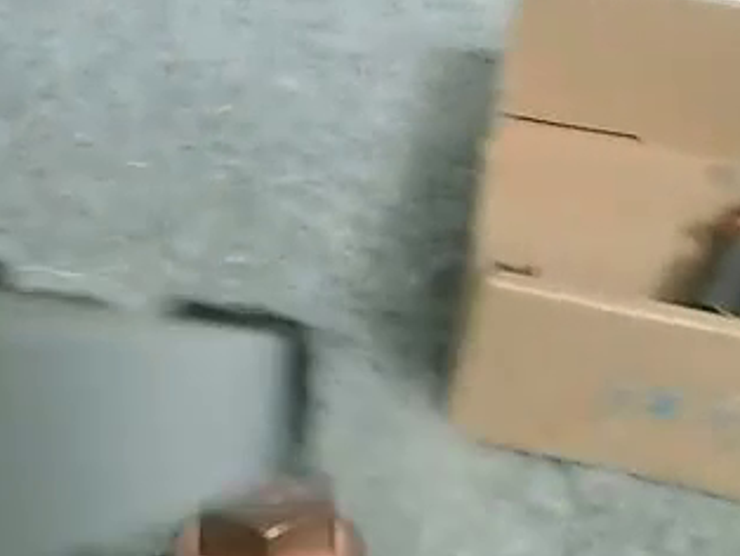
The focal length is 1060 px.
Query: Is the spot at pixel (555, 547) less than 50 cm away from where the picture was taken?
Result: Yes.
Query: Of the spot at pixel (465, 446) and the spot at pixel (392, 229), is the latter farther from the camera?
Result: Yes.
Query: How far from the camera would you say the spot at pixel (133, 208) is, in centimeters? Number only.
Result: 30.5
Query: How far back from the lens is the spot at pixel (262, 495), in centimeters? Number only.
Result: 11.1
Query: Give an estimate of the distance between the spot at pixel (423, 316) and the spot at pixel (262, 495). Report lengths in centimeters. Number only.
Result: 17.9
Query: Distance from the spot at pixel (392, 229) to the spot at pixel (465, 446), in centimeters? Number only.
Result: 8.5
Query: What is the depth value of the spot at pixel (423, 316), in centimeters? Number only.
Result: 28.8
